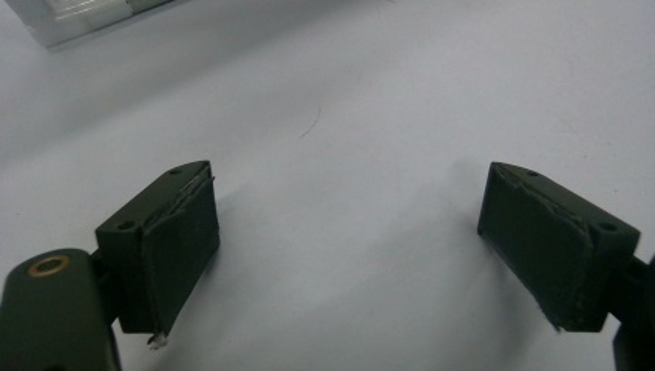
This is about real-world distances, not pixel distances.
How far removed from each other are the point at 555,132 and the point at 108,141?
0.518ft

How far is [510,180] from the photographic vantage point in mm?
75

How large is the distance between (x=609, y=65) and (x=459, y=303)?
4.71 inches

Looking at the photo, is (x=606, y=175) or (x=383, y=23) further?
(x=383, y=23)

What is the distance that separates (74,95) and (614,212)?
0.19 m

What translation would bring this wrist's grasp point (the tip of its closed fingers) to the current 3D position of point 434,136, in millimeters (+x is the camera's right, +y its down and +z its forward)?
(28, -19, 7)

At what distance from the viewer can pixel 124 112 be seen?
0.12 m

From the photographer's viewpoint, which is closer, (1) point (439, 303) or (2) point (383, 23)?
(1) point (439, 303)

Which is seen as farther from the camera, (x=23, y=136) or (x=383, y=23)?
(x=383, y=23)

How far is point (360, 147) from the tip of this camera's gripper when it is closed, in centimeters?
1.6

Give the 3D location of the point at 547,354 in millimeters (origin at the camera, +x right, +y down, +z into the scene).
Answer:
(59, 45, 89)

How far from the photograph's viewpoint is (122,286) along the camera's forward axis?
60 millimetres

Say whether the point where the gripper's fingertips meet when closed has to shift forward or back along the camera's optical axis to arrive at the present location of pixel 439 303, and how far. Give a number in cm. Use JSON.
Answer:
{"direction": "back", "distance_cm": 1.7}

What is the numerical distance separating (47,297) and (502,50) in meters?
0.16

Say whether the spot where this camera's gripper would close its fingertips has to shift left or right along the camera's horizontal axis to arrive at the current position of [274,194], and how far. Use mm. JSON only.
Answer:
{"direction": "left", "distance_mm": 27}

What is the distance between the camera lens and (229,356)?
8.8cm

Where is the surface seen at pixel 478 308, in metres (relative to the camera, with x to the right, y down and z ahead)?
(0.042, 0.035, 0.094)

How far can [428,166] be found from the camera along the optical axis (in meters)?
0.11

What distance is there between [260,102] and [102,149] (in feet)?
0.18

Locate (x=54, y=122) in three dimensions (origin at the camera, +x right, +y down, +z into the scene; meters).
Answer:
(-0.096, -0.022, 0.117)

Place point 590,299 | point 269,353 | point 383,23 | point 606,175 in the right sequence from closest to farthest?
point 590,299, point 269,353, point 606,175, point 383,23

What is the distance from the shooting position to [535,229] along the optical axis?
69mm

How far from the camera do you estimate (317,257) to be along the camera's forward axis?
0.10m

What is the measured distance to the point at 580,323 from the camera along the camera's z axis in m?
0.06

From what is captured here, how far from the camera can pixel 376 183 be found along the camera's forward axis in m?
0.11

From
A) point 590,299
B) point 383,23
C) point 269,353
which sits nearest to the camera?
point 590,299

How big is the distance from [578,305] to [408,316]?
0.04 meters
